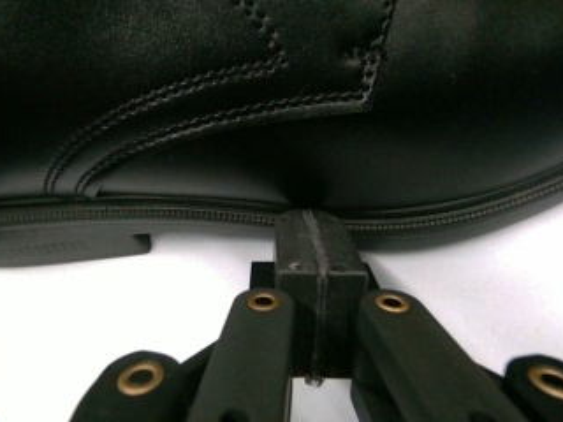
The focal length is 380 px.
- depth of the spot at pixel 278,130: 0.112 metres
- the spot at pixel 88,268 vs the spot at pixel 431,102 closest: The spot at pixel 431,102
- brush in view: NO
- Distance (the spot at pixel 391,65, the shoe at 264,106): 0.036 metres
